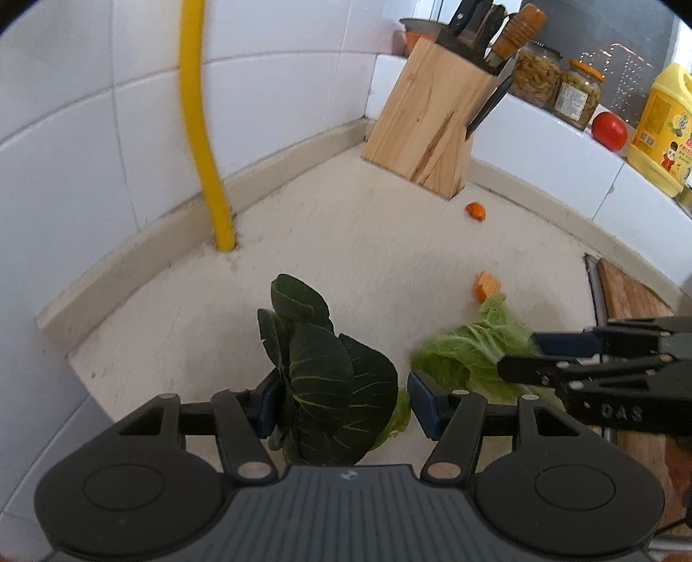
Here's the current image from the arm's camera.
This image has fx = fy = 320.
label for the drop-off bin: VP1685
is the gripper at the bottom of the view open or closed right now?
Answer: its fingers are apart, with a gap between them.
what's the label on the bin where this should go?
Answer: VP1685
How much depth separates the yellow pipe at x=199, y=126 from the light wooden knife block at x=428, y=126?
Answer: Approximately 167 mm
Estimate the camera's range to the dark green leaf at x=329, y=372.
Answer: Approximately 117 mm
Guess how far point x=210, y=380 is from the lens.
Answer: Approximately 206 mm
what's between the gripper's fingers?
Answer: a bunch of dark green leaves is between the fingers.
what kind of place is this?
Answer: it looks like a kitchen counter with white tiled walls.
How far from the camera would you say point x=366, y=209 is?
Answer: Approximately 377 mm
